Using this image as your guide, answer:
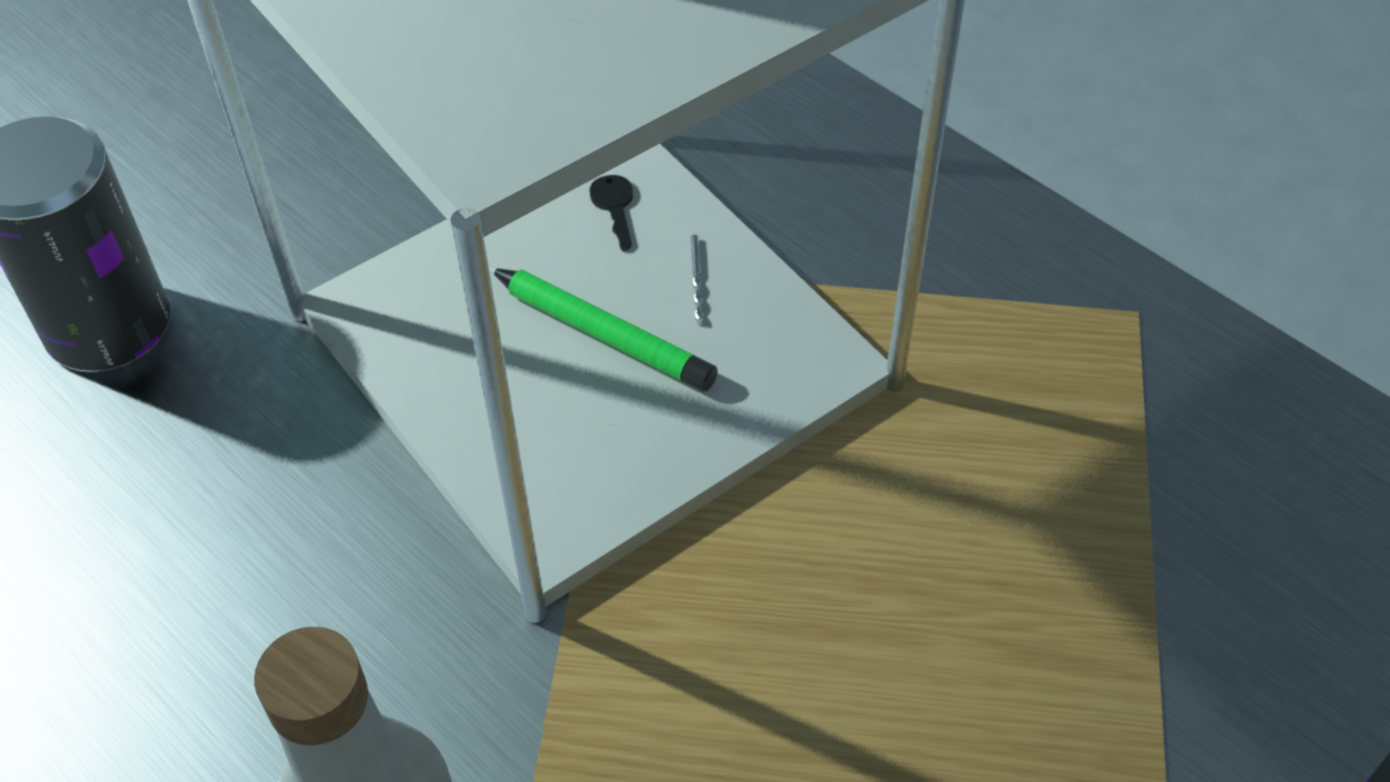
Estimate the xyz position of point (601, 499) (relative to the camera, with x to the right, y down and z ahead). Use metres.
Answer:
(-0.044, 0.051, 0.759)

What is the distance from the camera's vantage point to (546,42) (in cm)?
57.8

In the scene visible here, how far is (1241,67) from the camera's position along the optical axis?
2240mm

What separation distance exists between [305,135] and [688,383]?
0.972ft

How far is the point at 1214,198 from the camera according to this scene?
6.859 feet

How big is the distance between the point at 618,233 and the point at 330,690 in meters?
0.43

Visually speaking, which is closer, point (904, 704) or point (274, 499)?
point (904, 704)

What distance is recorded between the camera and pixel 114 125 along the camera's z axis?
93.3 cm

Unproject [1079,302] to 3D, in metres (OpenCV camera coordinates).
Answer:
(0.203, -0.047, 0.848)

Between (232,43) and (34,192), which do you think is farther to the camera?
(232,43)

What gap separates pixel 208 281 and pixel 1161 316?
1.657 ft

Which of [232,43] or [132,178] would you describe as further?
[232,43]

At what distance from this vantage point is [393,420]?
0.79 m

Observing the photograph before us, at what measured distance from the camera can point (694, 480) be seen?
2.511 ft

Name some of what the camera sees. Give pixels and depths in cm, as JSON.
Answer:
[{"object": "marker", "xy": [609, 327], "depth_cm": 80.4}, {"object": "can", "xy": [75, 247], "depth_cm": 75.3}]

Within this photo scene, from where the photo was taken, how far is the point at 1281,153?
213.9 centimetres

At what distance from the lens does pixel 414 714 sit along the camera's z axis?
2.327ft

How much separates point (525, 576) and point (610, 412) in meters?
0.12
